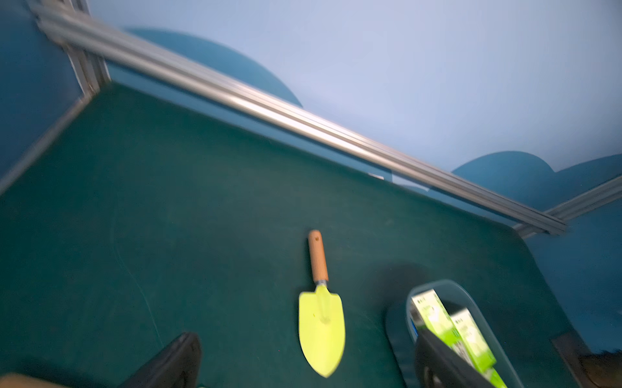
Teleop here — fingers closer to the yellow-green trowel at x=320, y=309 or the box at x=476, y=345? yellow-green trowel
